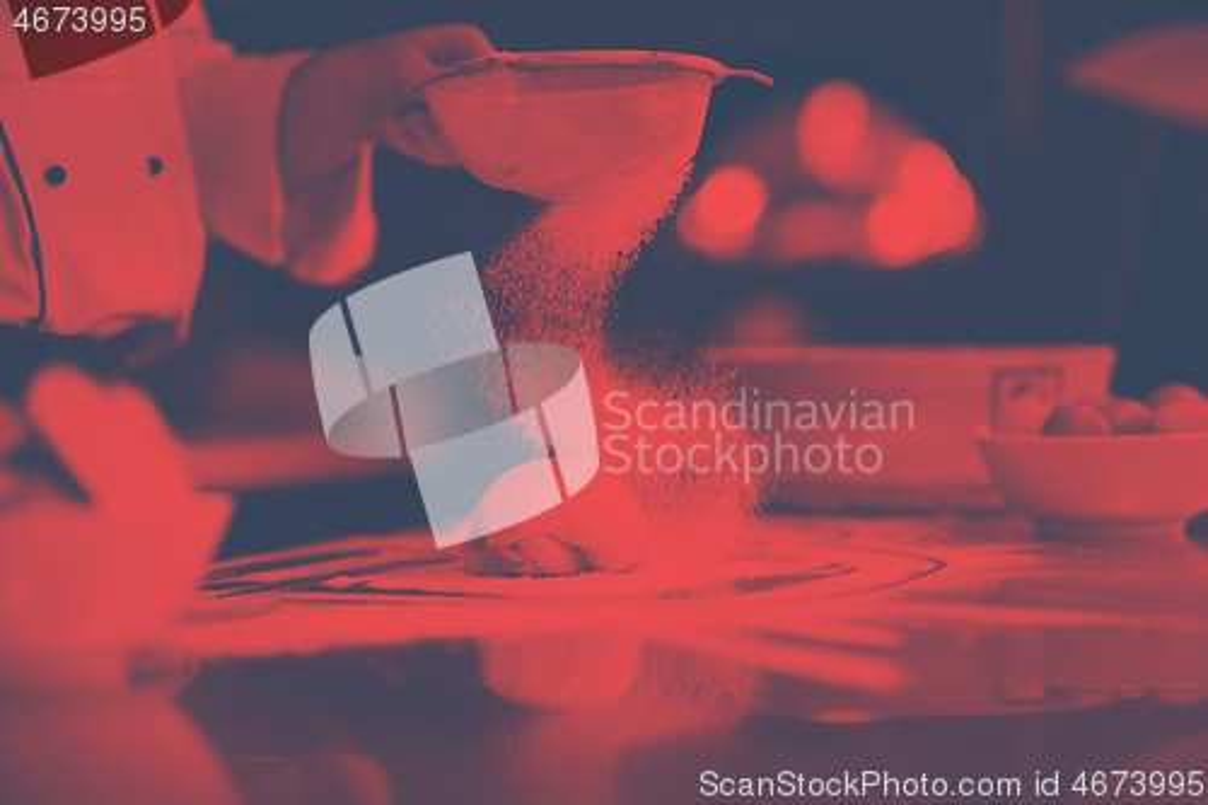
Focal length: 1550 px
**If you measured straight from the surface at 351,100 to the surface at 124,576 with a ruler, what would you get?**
390 millimeters

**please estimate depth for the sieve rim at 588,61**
1012 millimeters

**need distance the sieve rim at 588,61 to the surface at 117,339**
451 millimeters

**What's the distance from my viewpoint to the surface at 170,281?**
1203 millimeters

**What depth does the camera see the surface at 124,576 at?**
1056 millimeters

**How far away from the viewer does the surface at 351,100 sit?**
1171 millimeters

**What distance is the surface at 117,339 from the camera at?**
1205 millimeters

